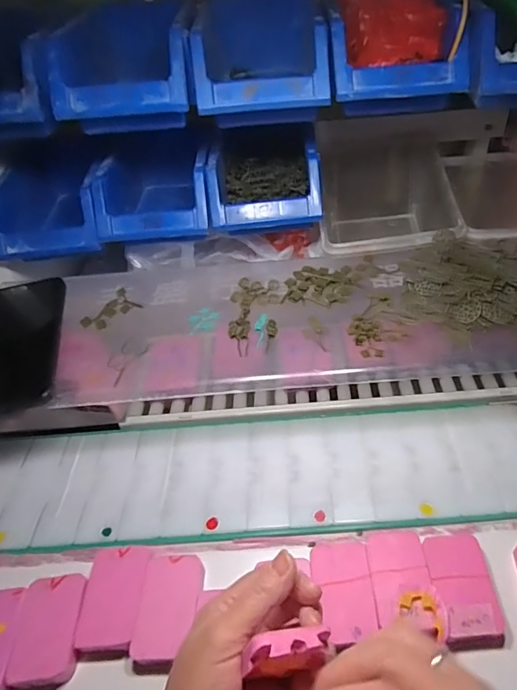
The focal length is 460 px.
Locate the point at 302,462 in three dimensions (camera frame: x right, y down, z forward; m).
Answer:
(0.044, 0.114, 0.447)

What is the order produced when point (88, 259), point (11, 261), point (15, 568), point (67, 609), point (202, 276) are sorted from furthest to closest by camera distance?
point (88, 259), point (11, 261), point (202, 276), point (15, 568), point (67, 609)

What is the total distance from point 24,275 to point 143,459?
0.303 metres

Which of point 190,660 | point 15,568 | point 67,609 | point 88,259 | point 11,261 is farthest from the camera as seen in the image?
point 88,259

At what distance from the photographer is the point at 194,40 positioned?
41.8 centimetres

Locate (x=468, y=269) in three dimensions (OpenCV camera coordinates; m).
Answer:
(0.209, -0.075, 0.436)

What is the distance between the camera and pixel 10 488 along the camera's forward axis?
479mm

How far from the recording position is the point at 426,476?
418mm

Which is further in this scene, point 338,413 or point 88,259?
point 88,259

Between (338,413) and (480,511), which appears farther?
(338,413)

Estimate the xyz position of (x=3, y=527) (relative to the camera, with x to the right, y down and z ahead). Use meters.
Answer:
(-0.229, 0.165, 0.445)

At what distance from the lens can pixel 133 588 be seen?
1.254 feet

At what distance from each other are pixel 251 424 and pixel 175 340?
0.491 ft

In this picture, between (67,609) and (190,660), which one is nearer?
(190,660)

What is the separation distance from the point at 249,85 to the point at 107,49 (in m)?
0.215

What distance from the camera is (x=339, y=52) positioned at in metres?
0.406

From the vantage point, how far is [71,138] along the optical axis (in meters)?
0.573

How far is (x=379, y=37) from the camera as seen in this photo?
1.442 ft

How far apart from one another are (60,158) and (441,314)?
489 mm

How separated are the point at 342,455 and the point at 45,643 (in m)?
0.279

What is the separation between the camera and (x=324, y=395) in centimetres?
51.3

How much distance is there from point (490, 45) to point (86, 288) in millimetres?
468

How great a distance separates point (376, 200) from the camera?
2.295 feet
